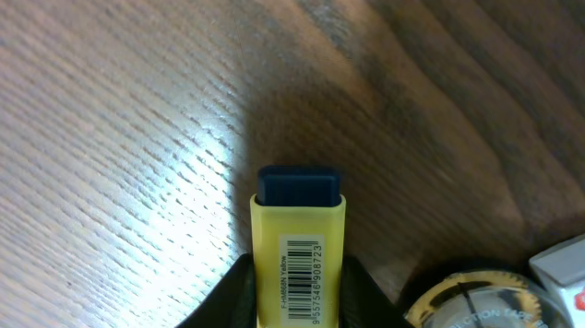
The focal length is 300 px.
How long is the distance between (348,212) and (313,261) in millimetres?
19

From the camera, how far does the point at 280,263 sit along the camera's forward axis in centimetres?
8.2

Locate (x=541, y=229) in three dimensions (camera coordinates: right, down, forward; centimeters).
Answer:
(7.6, 2.0, 9.0)

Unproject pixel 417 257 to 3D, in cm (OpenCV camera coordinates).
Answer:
(4.0, 3.0, 9.4)

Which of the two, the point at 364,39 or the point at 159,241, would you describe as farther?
the point at 159,241

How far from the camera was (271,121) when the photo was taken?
0.277 feet

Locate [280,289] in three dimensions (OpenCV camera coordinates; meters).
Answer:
(-0.003, 0.035, 0.084)

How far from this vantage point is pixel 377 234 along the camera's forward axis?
3.65 inches

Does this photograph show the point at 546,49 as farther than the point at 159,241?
No

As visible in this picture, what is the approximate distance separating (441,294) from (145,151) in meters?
0.098

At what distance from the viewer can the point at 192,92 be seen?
0.084m

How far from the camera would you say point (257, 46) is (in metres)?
0.079

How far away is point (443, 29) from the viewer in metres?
0.075

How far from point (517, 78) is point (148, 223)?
11.5cm

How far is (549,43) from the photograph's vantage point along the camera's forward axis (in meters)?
0.075

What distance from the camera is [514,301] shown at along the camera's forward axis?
3.29 inches

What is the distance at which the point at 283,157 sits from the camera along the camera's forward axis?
0.087 meters

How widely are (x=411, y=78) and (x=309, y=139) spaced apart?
0.104ft

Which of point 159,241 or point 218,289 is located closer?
point 218,289

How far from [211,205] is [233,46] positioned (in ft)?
0.155

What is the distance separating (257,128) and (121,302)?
0.266ft
